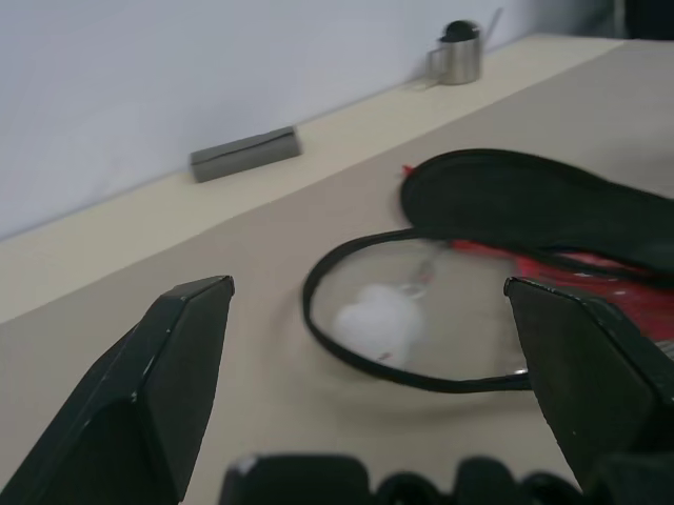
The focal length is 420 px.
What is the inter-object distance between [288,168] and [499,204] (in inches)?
11.25

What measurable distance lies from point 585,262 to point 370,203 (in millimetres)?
213

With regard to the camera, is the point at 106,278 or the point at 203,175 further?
the point at 203,175

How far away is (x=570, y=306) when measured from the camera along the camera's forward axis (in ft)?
0.26

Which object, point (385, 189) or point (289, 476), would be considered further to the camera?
point (385, 189)

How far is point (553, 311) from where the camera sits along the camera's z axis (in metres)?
0.08

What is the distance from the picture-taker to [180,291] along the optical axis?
3.20 inches

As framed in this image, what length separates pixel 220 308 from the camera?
9.2 centimetres

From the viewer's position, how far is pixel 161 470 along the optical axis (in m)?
0.06

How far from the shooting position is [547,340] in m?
0.09

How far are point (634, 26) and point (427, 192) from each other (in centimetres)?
72.3

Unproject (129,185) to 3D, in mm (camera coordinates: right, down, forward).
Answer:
(-304, -107, 607)

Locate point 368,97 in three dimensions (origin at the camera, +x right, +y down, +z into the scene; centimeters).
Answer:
(5.6, -28.5, 73.2)

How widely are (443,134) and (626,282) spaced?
33.2cm

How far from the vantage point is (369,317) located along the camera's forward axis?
11.06 inches

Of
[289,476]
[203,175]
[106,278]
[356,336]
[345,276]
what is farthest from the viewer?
[203,175]

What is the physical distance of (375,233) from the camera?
395 mm

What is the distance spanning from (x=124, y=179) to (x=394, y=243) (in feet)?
1.43

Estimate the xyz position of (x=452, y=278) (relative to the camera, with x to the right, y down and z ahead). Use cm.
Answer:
(9.1, 1.6, 32.5)

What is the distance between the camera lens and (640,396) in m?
0.06

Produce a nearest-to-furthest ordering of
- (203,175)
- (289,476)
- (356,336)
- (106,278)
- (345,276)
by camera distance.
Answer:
(289,476) → (356,336) → (345,276) → (106,278) → (203,175)

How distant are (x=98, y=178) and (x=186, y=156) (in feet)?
0.41

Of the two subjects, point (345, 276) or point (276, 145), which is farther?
point (276, 145)
